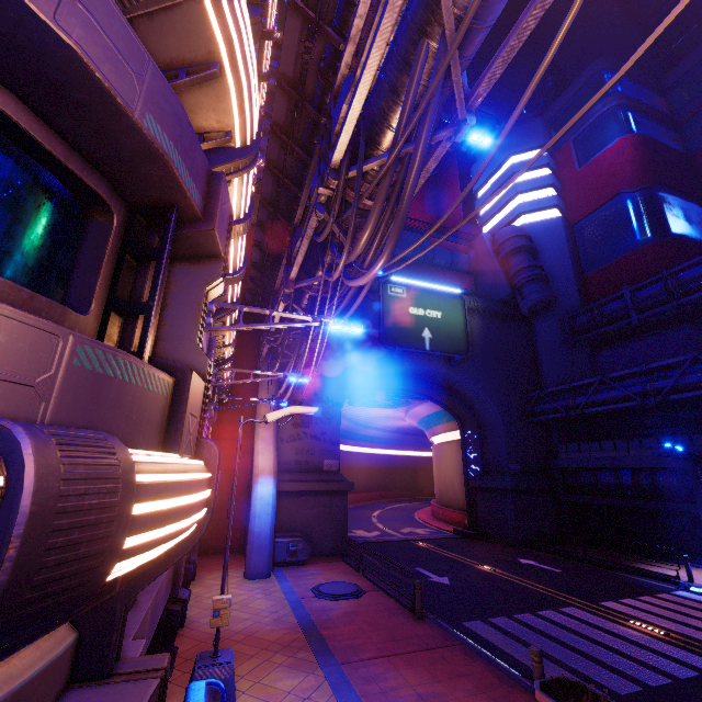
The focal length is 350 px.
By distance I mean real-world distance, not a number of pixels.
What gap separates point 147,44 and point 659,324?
32.1m

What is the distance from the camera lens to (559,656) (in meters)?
9.71

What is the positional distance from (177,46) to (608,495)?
30.8 meters

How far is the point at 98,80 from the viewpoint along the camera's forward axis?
2.33 m

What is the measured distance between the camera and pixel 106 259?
2971 millimetres

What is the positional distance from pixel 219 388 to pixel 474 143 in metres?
44.5

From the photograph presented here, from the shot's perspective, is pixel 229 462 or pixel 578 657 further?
pixel 229 462

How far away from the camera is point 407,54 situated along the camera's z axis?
5.77 m

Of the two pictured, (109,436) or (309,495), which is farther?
(309,495)

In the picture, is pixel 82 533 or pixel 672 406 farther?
pixel 672 406

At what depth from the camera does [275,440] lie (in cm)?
1938

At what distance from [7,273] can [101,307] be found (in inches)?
24.6

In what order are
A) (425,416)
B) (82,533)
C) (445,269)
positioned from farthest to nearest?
(425,416)
(445,269)
(82,533)

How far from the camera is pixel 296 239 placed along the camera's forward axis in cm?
1155

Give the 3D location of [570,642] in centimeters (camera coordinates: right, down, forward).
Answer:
(660, 874, 1054)

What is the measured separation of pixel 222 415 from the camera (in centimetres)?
2262

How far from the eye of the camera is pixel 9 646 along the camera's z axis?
81.2 inches

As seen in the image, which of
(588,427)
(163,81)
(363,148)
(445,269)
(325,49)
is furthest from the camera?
(445,269)

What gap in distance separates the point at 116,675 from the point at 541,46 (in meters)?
83.2

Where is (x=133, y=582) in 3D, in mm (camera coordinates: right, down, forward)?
(-1878, 2001, 3027)

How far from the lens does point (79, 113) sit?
97.2 inches

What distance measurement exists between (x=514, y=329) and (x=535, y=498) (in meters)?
13.7

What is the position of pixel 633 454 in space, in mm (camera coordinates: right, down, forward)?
(17489, 6418, 21734)
